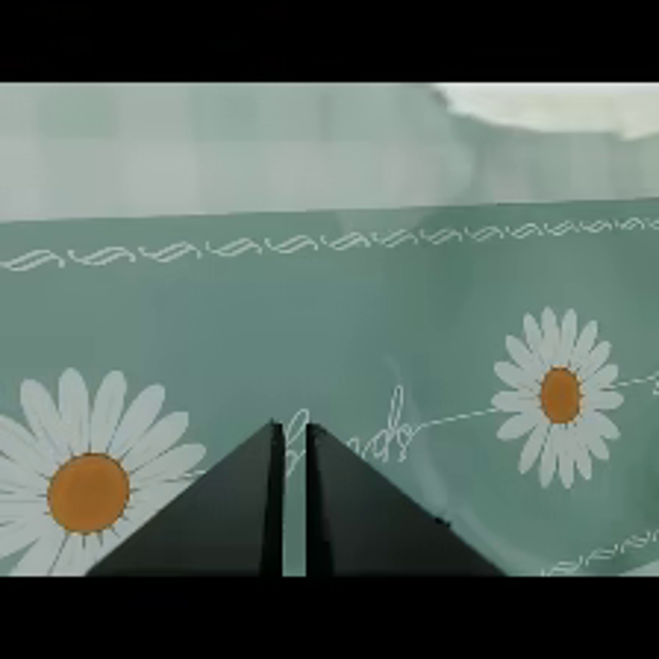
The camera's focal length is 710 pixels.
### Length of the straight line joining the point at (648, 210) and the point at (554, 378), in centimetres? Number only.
16.0

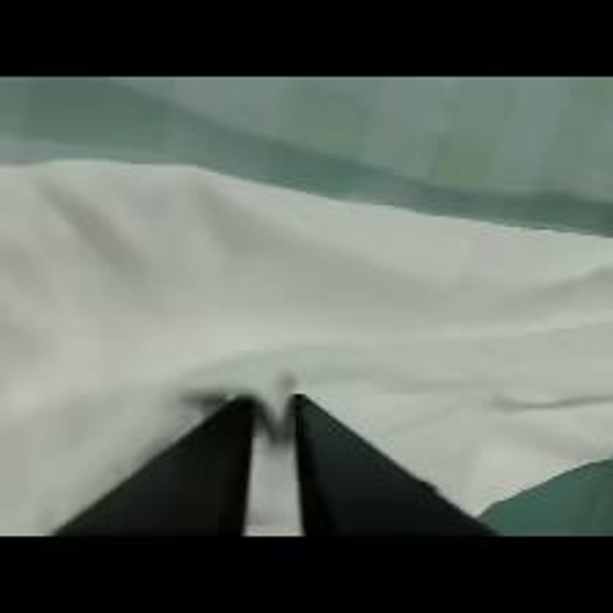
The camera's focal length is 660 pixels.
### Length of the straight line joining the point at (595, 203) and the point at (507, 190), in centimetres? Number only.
8.6

